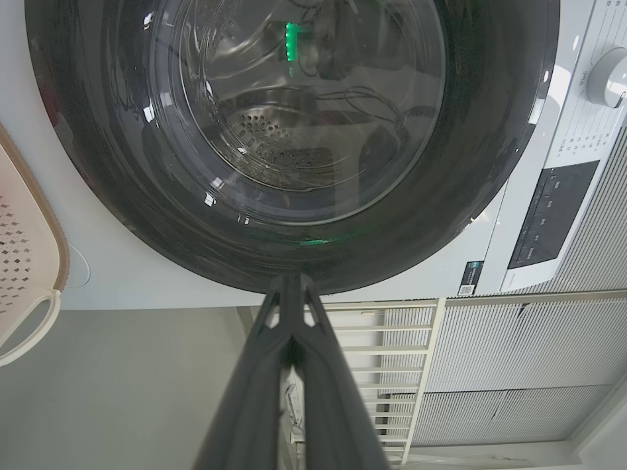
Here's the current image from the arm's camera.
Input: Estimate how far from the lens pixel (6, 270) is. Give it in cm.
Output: It's 40 centimetres away.
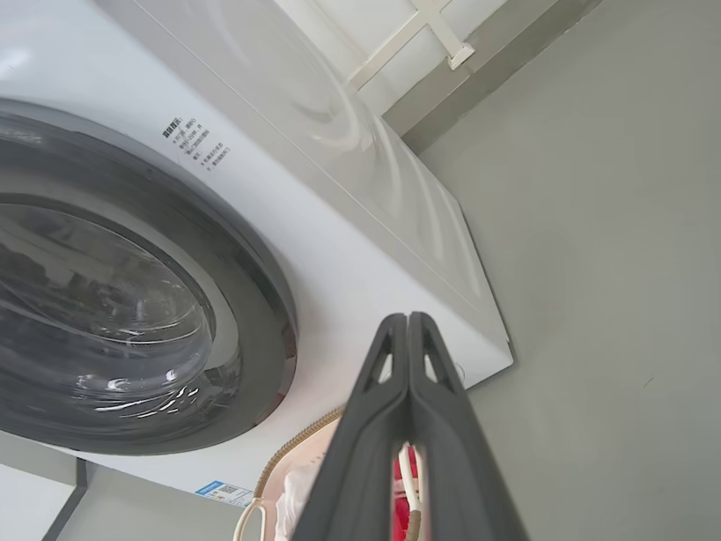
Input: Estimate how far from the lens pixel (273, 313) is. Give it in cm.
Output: It's 44 centimetres away.
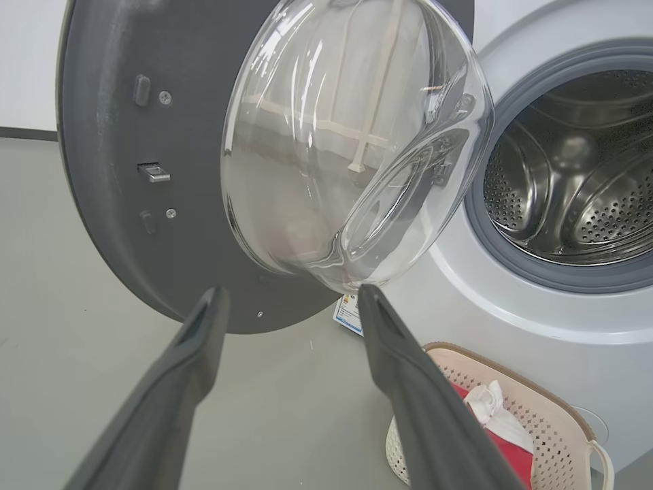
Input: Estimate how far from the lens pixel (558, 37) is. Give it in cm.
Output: It's 43 centimetres away.
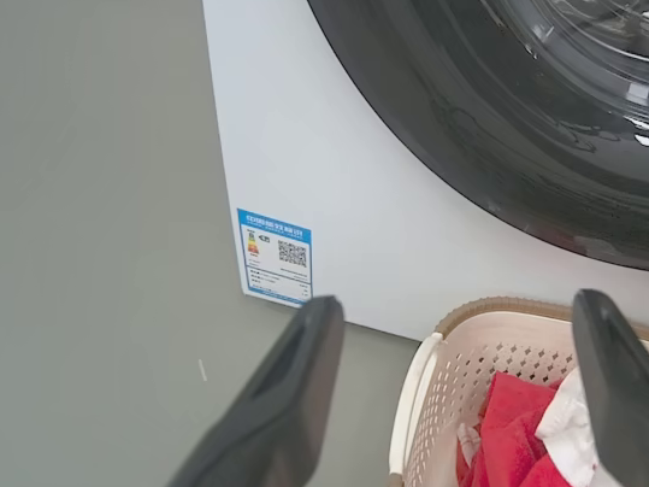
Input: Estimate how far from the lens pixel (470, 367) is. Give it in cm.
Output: It's 47 centimetres away.
